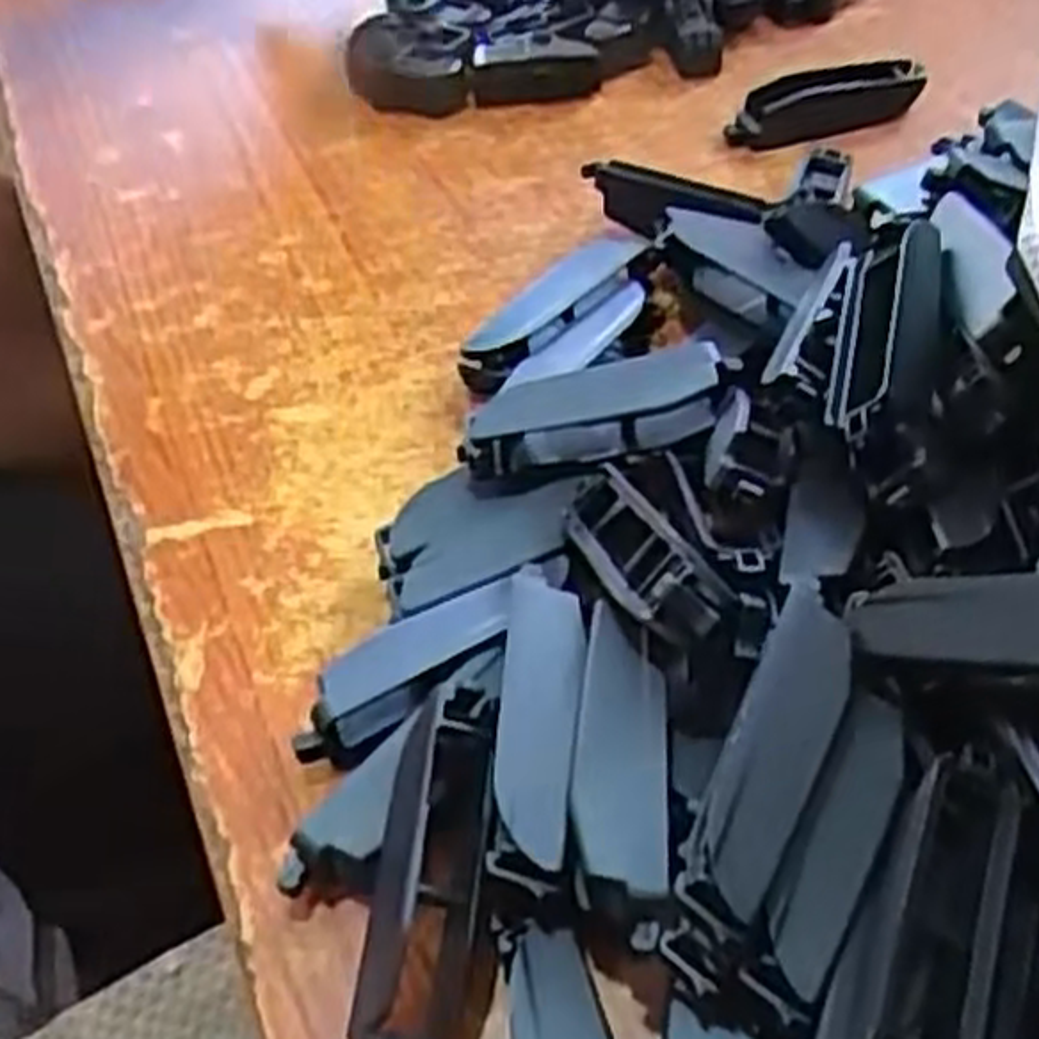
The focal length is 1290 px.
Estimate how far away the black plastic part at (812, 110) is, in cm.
46.0
